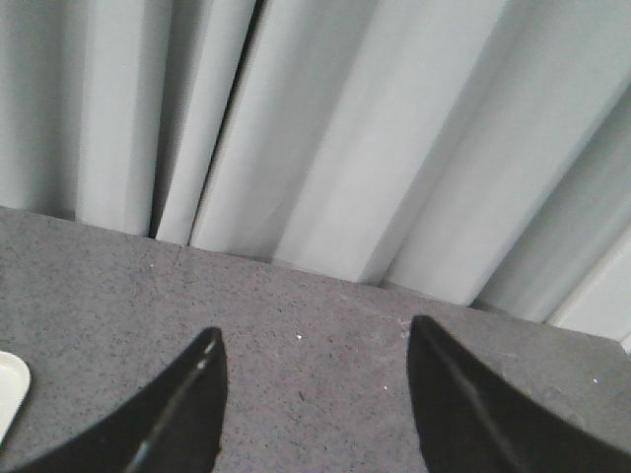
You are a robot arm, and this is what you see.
the spot at column 395, row 302 depth from viewpoint: 67.4 centimeters.
which nearer the spot at column 45, row 59 vs the spot at column 507, row 167: The spot at column 45, row 59.
distance camera to the spot at column 178, row 62: 52.6 centimeters.
depth order the spot at column 182, row 54 vs the spot at column 604, row 349 - farther: The spot at column 604, row 349.
